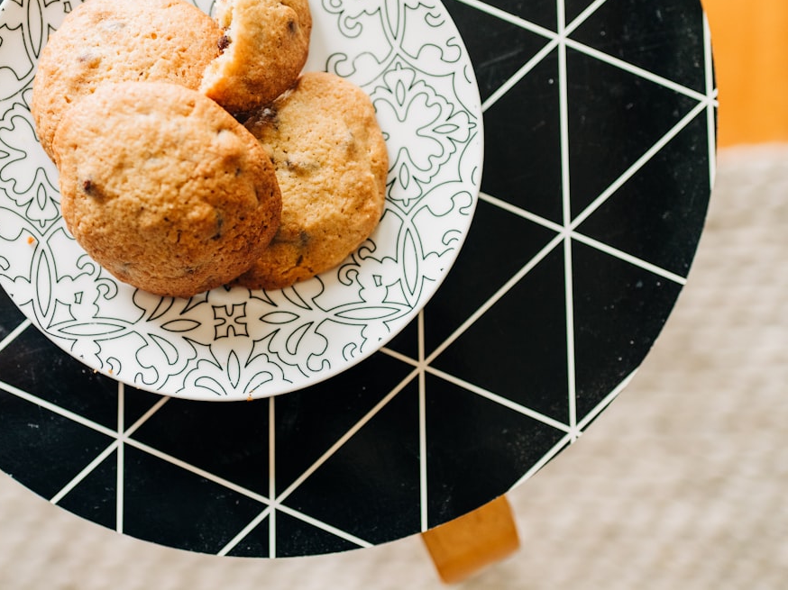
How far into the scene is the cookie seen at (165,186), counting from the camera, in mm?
about 407 mm
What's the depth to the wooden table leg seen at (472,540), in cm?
about 48.9 cm
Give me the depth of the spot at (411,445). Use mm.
about 498 mm
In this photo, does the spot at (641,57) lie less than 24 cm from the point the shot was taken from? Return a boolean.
false
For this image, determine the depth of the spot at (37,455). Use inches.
about 19.5 in
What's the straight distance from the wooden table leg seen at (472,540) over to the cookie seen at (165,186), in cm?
about 20.6 cm
